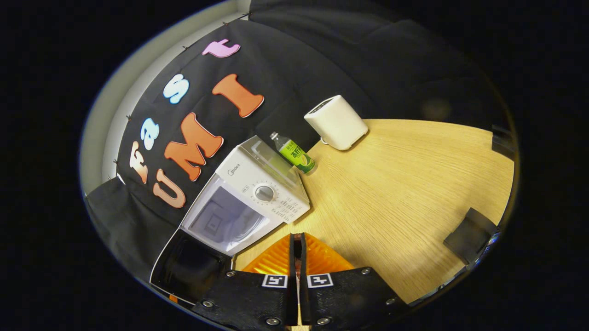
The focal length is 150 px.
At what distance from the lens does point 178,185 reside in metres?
0.735

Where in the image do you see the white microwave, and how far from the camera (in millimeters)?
(262, 184), 301 millimeters

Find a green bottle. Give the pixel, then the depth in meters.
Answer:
[297,156], 0.492 meters

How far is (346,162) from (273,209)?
251mm

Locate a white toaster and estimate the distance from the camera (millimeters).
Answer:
(336,122), 380 millimeters

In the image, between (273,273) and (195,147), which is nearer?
(273,273)

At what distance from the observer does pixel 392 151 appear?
286mm

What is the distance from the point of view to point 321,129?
0.422 m

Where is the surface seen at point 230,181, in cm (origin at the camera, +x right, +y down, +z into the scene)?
(-14.0, 3.0, 29.0)

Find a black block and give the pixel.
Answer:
[469, 234]

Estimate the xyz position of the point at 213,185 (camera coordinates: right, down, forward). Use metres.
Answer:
(-0.202, 0.045, 0.319)

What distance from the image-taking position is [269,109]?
2.251 feet

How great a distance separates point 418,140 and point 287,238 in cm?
33.1

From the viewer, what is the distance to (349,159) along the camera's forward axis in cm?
40.6

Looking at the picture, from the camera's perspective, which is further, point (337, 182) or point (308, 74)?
point (308, 74)

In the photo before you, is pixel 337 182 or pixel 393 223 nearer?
pixel 393 223

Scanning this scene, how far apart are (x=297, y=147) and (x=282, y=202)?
23.9 centimetres

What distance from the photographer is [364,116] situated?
74.1cm

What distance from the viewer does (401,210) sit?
0.176 meters

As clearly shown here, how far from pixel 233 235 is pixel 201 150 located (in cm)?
55.0

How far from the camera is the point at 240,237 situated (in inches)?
16.70
